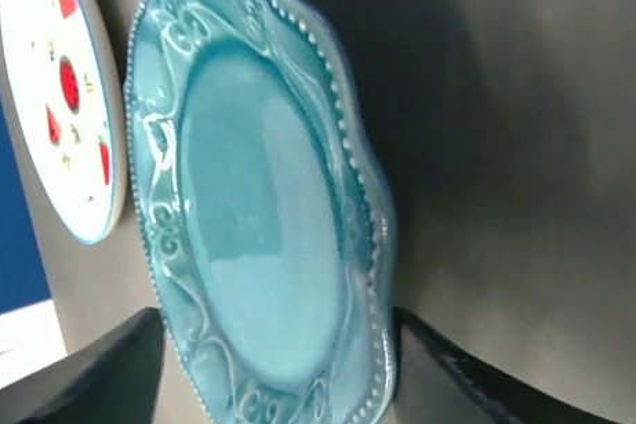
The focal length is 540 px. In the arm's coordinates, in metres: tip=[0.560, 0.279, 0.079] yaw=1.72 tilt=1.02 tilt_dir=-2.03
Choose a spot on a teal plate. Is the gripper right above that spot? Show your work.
Teal plate: pixel (265, 206)
Going straight down, the gripper lands at: (398, 274)
Offset right in the image ≈ -0.058 m
Offset up in the image ≈ 0.011 m
Image right, in the arm's axes = (cos(yaw), sin(yaw)) = (cos(1.72), sin(1.72)) = (-0.149, 0.989)
Image up, in the arm's axes = (-sin(yaw), cos(yaw)) = (-0.989, -0.149)
Move = offset right * image right + offset up * image up = -0.058 * (-0.149, 0.989) + 0.011 * (-0.989, -0.149) = (-0.002, -0.059) m
New position = tip + move = (0.560, 0.279) + (-0.002, -0.059) = (0.558, 0.220) m
Distance to move = sqrt((-0.002)^2 + (-0.059)^2) = 0.059 m
Lined up (within 0.02 m)? 0.059 >= 0.02, so no
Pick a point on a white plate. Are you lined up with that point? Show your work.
White plate: pixel (57, 46)
Going straight down, the gripper lands at: (398, 274)
Offset right in the image ≈ -0.297 m
Offset up in the image ≈ 0.066 m
Image right, in the arm's axes = (cos(yaw), sin(yaw)) = (cos(1.72), sin(1.72)) = (-0.149, 0.989)
Image up, in the arm's axes = (-sin(yaw), cos(yaw)) = (-0.989, -0.149)
Move = offset right * image right + offset up * image up = -0.297 * (-0.149, 0.989) + 0.066 * (-0.989, -0.149) = (-0.021, -0.304) m
New position = tip + move = (0.560, 0.279) + (-0.021, -0.304) = (0.539, -0.025) m
Distance to move = sqrt((-0.021)^2 + (-0.304)^2) = 0.305 m
Lined up (within 0.02 m)? 0.305 >= 0.02, so no
